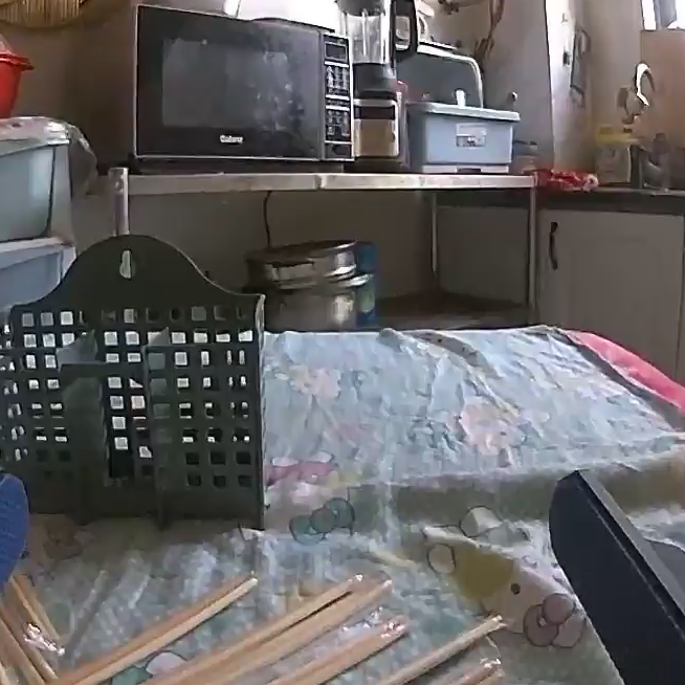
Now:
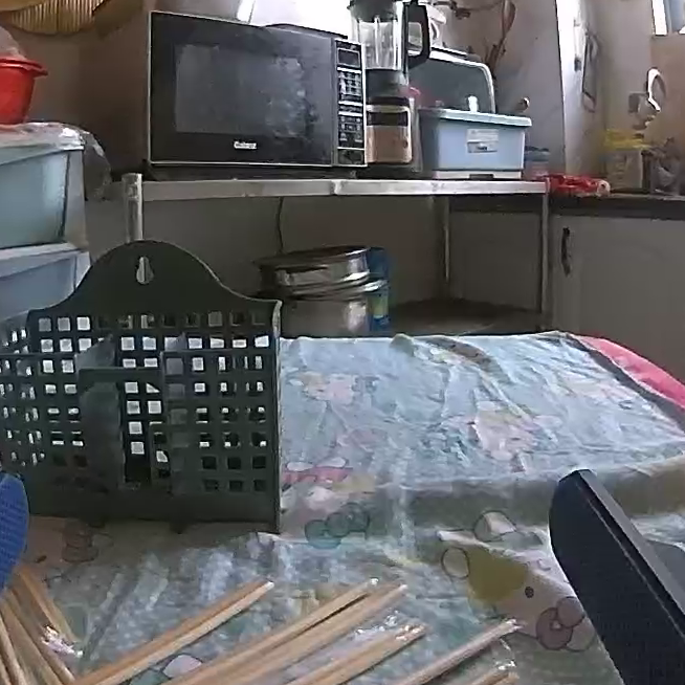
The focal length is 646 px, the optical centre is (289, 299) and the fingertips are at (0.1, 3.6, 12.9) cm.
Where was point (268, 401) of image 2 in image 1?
[252, 396]
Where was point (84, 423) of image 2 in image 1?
[67, 419]
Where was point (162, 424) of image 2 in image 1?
[146, 420]
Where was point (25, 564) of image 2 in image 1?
[17, 561]
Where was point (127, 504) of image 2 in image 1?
[111, 500]
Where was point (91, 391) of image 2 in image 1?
[74, 386]
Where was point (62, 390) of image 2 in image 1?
[45, 385]
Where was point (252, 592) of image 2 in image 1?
[236, 588]
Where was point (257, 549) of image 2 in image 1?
[241, 545]
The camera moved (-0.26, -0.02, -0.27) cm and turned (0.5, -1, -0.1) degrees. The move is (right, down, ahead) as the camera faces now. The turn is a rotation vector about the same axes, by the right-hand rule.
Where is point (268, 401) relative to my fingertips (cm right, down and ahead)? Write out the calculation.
Match in image 1: (252, 396)
Lens distortion: small
Corrected for the turn = (252, 396) rotated by (-0.5, 1, 0.1) degrees = (263, 402)
Disparity in x = 263 - 268 = -5 px, too small to triangulate
Depth by eye: about 34.1 cm
Right of the camera = (x - centre x) * depth / focal length = (268 - 289) * 34.1 / 646 = -1.1 cm
Down from the camera = (y - centre y) * depth / focal length = (401 - 299) * 34.1 / 646 = 5.4 cm
Offset = (right, down, depth) - fingertips = (-1.1, 5.4, 34.1) - (0.1, 3.6, 12.9) = (-1.2, 1.8, 21.2) cm
Would closing now pinch that exact spot? no
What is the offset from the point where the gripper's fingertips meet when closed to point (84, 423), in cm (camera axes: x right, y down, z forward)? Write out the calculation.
Match in image 1: (67, 419)
Lens distortion: small
Corrected for the turn = (67, 419) rotated by (-0.5, 1, 0.1) degrees = (79, 424)
Disparity in x = 79 - 84 = -5 px, too small to triangulate
Depth by eye: about 34.9 cm
Right of the camera: about -11.7 cm
Down from the camera: about 7.1 cm
Offset = (right, down, depth) - fingertips = (-11.7, 7.1, 34.9) - (0.1, 3.6, 12.9) = (-11.8, 3.5, 22.0) cm
Would closing now pinch that exact spot? no
